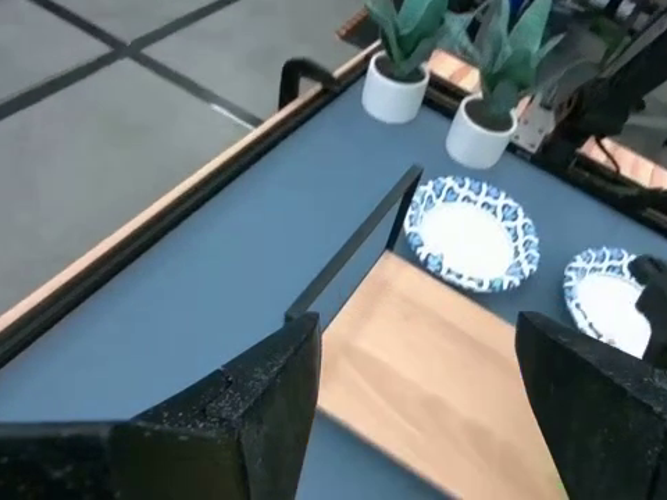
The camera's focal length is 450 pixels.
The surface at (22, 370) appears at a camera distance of 45.2 centimeters.
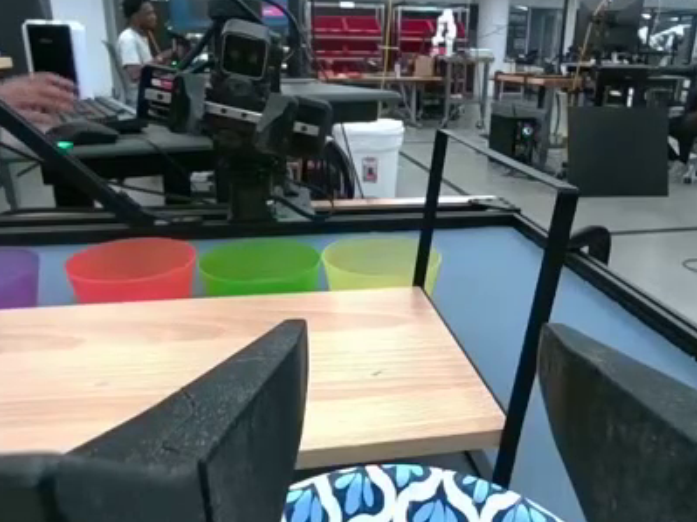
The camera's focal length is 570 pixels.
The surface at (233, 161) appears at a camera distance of 75.2 centimeters.
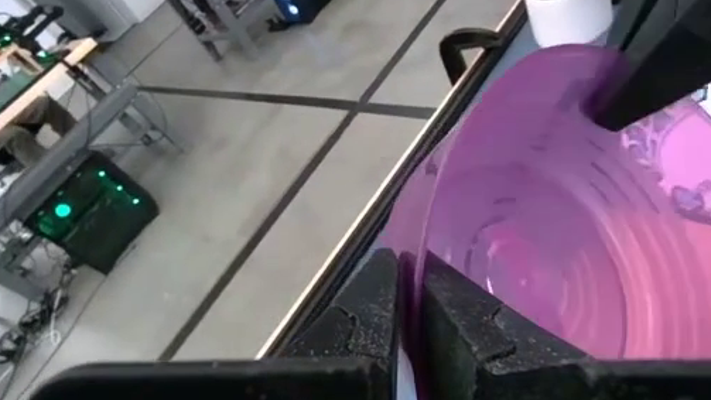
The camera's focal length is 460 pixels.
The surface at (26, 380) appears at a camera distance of 226.3 centimeters.
